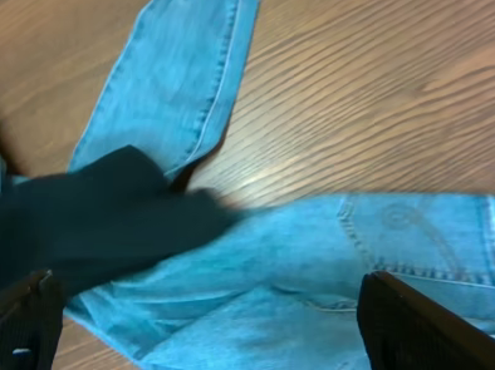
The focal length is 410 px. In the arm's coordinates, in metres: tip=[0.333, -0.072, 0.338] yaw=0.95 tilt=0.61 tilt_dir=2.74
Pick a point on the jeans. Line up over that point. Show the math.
Jeans: at (377, 257)
Spot straight below the gripper: (259, 229)
Gap right in the image ≈ 0.115 m
Gap up in the image ≈ -0.026 m
Image right, in the arm's axes = (cos(yaw), sin(yaw)) = (cos(0.95), sin(0.95)) = (0.582, 0.813)
Image up, in the arm's axes = (-sin(yaw), cos(yaw)) = (-0.813, 0.582)
Move = gap right × image right + gap up × image up = 0.115 × (0.582, 0.813) + (-0.026) × (-0.813, 0.582) = (0.088, 0.078) m
New position = tip + move = (0.333, -0.072) + (0.088, 0.078) = (0.421, 0.006) m
Length of the move = √(0.088² + 0.078²) = 0.118 m
Lined up before moving (within 0.02 m)? 0.118 ≥ 0.02, so no
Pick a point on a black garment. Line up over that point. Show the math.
Black garment: at (63, 232)
Spot straight below the gripper: (259, 229)
Gap right in the image ≈ -0.200 m
Gap up in the image ≈ -0.005 m
Image right, in the arm's axes = (cos(yaw), sin(yaw)) = (cos(0.95), sin(0.95)) = (0.582, 0.813)
Image up, in the arm's axes = (-sin(yaw), cos(yaw)) = (-0.813, 0.582)
Move = gap right × image right + gap up × image up = -0.200 × (0.582, 0.813) + (-0.005) × (-0.813, 0.582) = (-0.112, -0.166) m
New position = tip + move = (0.333, -0.072) + (-0.112, -0.166) = (0.221, -0.238) m
Length of the move = √((-0.112)² + (-0.166)²) = 0.200 m
Lined up before moving (within 0.02 m)? 0.200 ≥ 0.02, so no
